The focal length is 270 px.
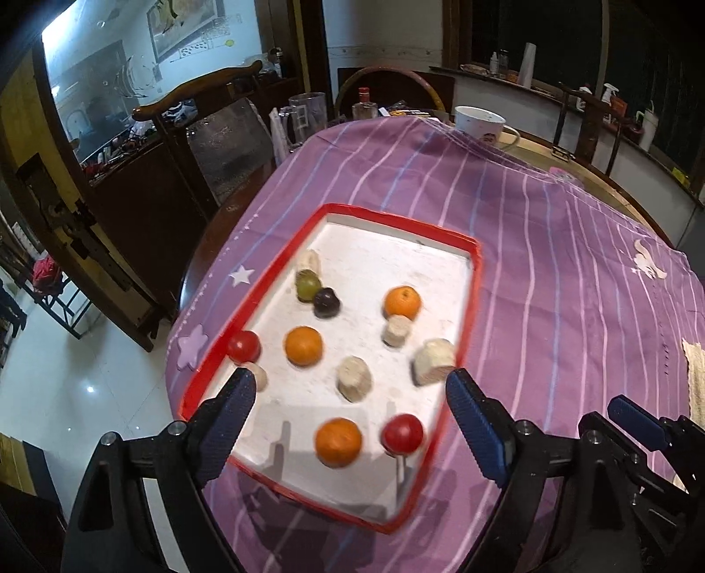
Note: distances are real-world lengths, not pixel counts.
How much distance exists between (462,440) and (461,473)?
2.8 cm

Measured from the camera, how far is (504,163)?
42.8cm

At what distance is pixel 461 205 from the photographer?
357 millimetres

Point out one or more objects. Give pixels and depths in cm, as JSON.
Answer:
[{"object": "tomatoes", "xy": [402, 433], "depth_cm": 17.7}]

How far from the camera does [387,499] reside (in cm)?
16.6

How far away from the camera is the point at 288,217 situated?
1.200 feet

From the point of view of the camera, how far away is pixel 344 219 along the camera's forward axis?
0.340m

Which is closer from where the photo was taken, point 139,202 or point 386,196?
point 386,196

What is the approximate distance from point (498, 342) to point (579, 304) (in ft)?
0.475

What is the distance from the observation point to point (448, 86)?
1.148 m

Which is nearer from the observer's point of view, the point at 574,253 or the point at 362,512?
the point at 362,512

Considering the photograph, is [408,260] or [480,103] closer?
[408,260]

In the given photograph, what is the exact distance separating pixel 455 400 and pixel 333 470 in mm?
138

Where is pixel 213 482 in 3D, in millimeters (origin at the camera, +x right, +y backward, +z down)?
(-125, -178, 167)

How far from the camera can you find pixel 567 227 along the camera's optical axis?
31.7 cm

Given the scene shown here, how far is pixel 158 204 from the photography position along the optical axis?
855mm

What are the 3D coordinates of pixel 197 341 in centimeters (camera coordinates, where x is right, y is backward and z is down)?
(-17.9, -27.6, 5.1)

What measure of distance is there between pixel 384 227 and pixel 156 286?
3.877 feet
